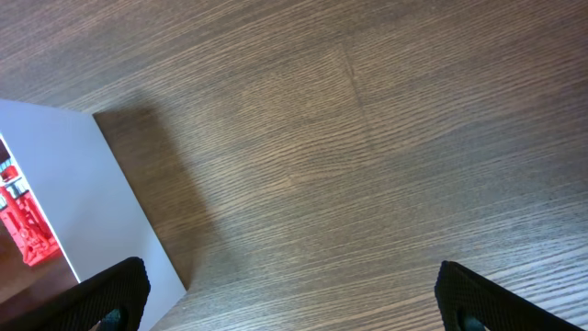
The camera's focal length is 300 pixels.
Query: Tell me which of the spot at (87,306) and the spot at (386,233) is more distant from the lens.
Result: spot at (386,233)
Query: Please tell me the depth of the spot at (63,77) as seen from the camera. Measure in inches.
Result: 11.0
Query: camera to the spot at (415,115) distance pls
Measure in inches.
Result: 9.6
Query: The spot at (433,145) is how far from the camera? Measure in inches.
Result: 9.6
